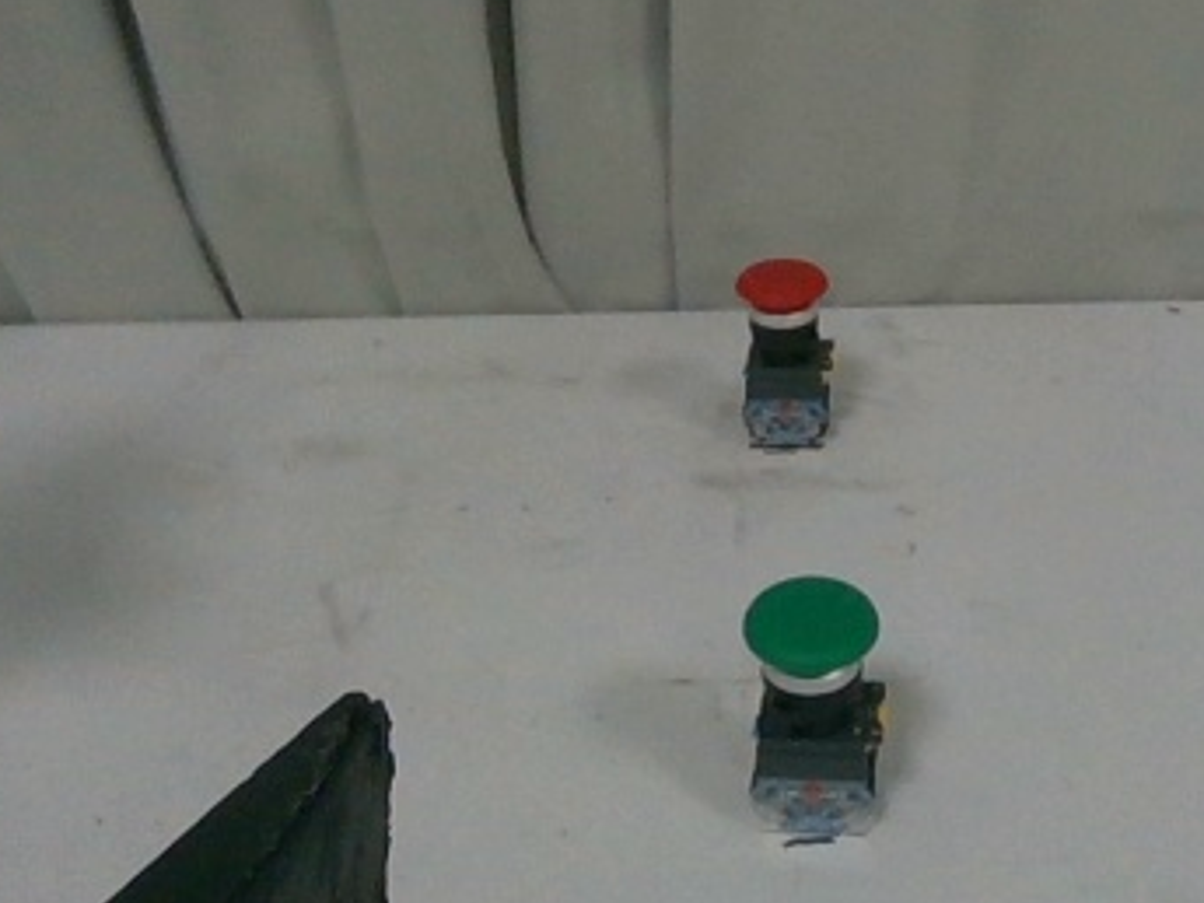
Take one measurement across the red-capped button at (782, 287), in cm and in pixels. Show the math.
Actual size ~ 3.8 cm
Endpoints: (736, 287), (827, 287)
Size in the image = 827 - 736 = 91 px
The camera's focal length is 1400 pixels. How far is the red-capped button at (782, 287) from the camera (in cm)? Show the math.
Distance = focal length * actual size / size in the image = 1400 * 3.8 / 91 = 58.5 cm
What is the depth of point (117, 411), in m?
0.659
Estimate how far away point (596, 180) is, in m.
0.667
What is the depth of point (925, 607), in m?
0.515
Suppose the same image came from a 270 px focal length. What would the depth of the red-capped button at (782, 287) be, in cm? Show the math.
Distance = focal length * actual size / size in the image = 270 * 3.8 / 91 = 11.3 cm
